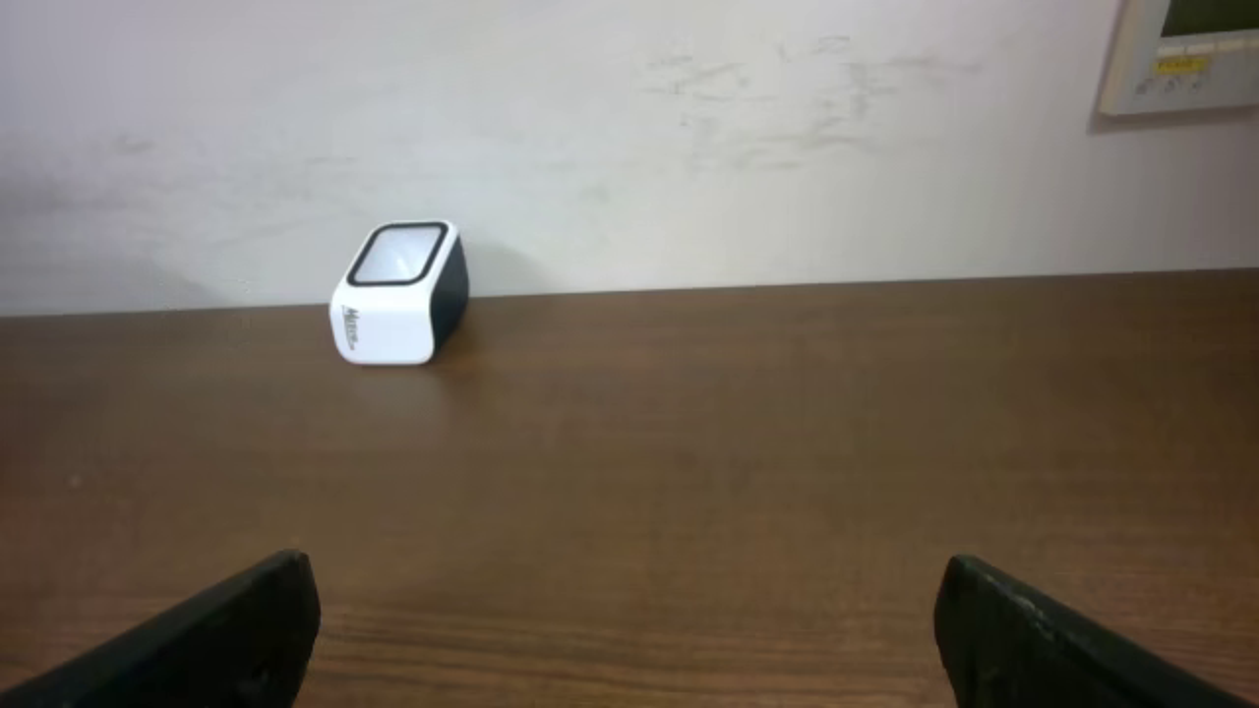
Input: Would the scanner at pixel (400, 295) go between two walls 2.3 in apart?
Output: no
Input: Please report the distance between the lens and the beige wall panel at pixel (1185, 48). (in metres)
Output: Roughly 0.477 m from the viewpoint.
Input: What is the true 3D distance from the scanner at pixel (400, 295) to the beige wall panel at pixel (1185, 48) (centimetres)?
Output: It comes to 63.2 cm.
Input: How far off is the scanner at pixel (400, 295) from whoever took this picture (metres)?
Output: Somewhere near 0.517 m.
